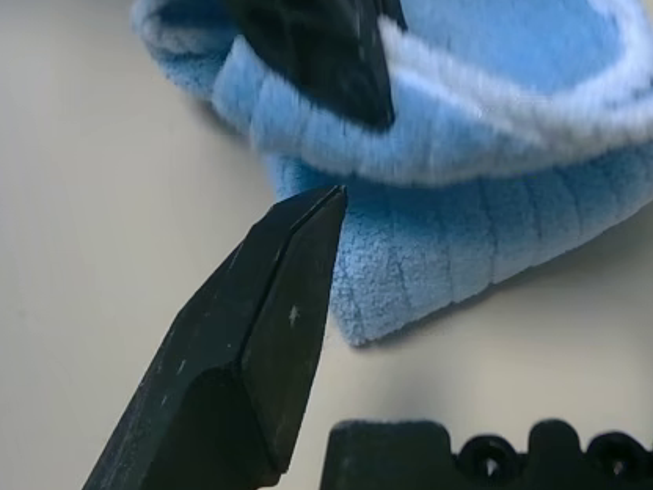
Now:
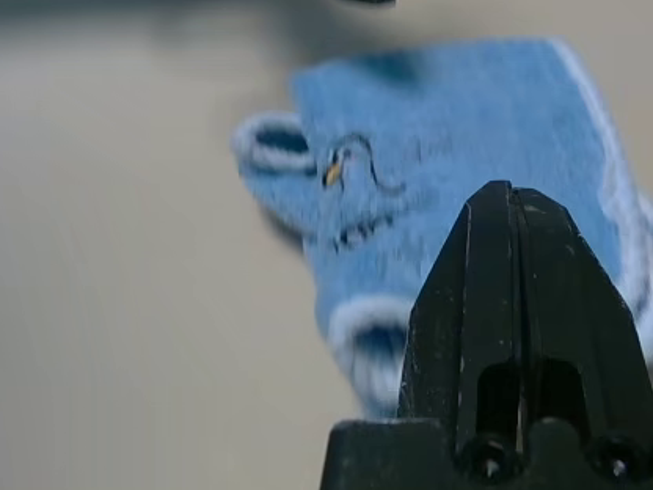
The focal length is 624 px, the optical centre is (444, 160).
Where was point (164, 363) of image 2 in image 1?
[71, 270]
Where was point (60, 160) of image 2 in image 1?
out of view
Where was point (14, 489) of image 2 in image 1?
out of view
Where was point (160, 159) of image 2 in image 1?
[41, 37]
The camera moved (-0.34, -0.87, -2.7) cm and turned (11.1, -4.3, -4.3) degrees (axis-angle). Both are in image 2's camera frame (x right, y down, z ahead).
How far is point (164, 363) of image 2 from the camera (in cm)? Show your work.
In image 1: (71, 270)
Lens distortion: small
Corrected for the turn = (71, 270) rotated by (-11.1, 4.3, 4.3) degrees = (104, 365)
Parallax in x = 104 - 164 = -60 px
Pixels from centre = 104 - 444 = -340 px
Depth = (focal length * move right - pixels from centre * move ahead) / parallax = (624 * (-0.34) - (-340) * (-2.7)) / (-60) = (-212.16 - 918) / (-60) = -1130.16 / (-60) = 18.8 cm
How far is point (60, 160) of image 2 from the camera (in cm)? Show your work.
In image 1: out of view, so can't triangulate
Depth by eye ~ 23.8 cm
